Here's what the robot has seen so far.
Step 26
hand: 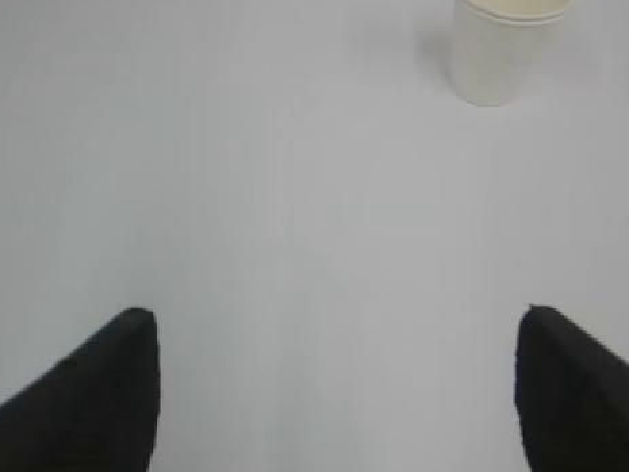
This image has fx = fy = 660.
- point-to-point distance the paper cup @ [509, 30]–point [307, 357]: 24 cm
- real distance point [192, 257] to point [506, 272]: 19 cm
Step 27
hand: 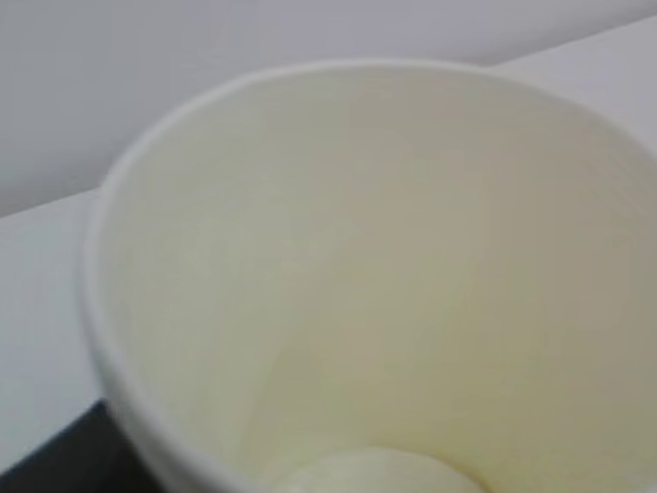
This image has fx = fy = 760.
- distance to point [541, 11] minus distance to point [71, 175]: 11 cm
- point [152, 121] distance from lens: 39 cm
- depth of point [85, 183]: 39 cm
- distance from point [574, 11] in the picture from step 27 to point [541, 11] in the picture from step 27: 3 cm
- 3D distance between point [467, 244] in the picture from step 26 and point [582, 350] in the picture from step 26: 31 cm
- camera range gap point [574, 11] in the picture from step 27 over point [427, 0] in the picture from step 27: 7 cm
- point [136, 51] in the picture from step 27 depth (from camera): 37 cm
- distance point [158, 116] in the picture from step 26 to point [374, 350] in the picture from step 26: 22 cm
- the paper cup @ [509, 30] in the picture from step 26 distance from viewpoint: 42 cm
